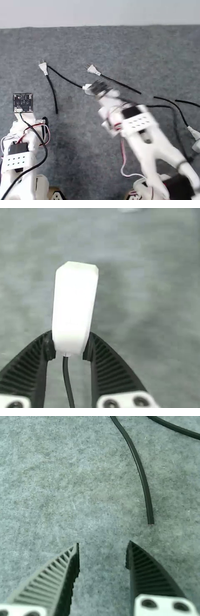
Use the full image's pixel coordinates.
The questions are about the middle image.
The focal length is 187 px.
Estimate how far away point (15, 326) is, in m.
0.153
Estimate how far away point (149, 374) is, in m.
0.172
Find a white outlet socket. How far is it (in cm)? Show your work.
Pixel: (73, 308)
Edges: (66, 356), (78, 262)
Size in pixels = sqrt((78 - 66)**2 + (356 - 262)**2) = 95 px
Actual size ~ 6.1 cm
Distance from the camera = focal length * actual size / size in pixels = 187 * 6.1 / 95 = 12.0 cm
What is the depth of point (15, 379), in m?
0.085
